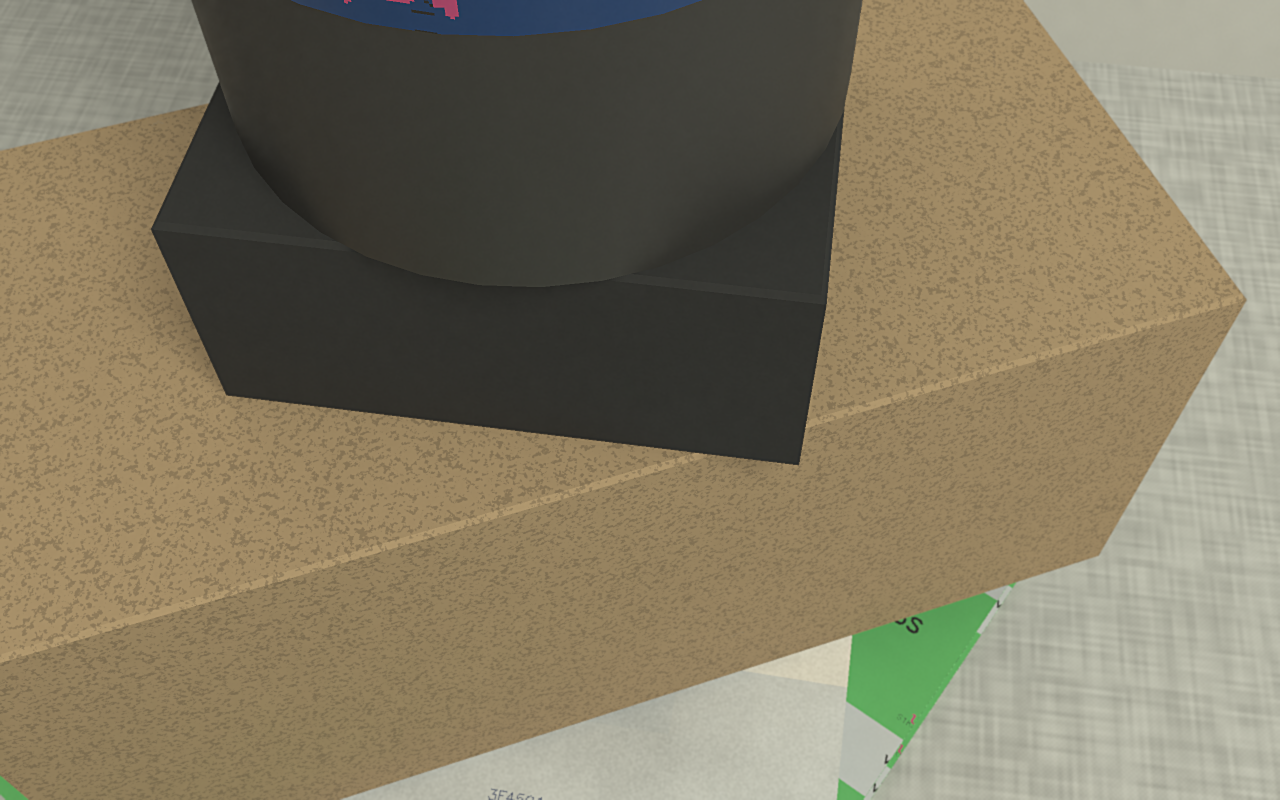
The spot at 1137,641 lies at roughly 317 mm from the camera.
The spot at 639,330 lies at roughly 179 mm from the camera.
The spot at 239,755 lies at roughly 234 mm from the camera.
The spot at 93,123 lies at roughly 414 mm from the camera.
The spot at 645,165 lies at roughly 156 mm from the camera.
